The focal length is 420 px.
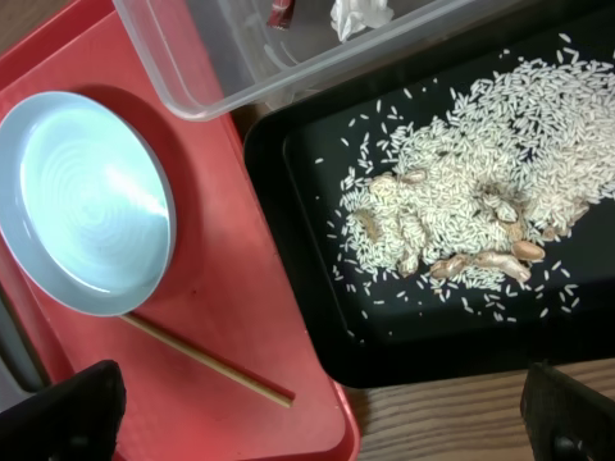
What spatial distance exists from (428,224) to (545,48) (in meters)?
0.118

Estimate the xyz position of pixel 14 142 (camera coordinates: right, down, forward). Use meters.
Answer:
(-0.246, -0.074, 0.356)

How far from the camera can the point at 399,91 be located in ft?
0.826

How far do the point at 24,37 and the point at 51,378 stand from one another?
31.6 cm

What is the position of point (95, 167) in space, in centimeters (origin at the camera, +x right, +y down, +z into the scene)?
(-17.2, -5.2, 34.3)

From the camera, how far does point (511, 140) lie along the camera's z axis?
9.33 inches

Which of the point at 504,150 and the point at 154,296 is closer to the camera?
the point at 504,150

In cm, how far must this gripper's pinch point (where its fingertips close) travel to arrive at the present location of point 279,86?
12.7

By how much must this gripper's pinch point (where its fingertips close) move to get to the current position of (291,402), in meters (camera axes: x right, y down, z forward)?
(-0.016, 0.108, 0.249)

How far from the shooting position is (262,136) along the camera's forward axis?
0.858 ft

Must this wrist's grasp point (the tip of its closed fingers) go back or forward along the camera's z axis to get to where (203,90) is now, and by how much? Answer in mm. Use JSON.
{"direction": "forward", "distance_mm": 114}

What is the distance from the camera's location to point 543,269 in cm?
25.1

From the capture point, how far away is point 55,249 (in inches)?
15.05

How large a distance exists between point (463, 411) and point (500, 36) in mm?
249

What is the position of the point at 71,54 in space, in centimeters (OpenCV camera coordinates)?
(-18.2, -13.6, 32.5)

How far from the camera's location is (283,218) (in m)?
0.284

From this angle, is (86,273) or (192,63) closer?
(192,63)

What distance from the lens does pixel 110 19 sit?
0.306m

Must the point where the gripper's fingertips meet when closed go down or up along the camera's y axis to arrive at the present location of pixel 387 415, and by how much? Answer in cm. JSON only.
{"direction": "down", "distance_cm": 10.8}

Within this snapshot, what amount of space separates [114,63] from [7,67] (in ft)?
0.325

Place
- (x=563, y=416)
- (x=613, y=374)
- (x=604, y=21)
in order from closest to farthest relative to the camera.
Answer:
(x=563, y=416) < (x=604, y=21) < (x=613, y=374)

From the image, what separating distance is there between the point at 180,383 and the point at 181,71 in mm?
287

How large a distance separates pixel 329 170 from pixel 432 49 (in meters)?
0.098

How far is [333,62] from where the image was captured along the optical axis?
0.551 feet

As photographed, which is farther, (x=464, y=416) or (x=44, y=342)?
(x=44, y=342)

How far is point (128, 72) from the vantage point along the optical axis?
31.3 centimetres

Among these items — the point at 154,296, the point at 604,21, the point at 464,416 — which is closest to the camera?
the point at 604,21
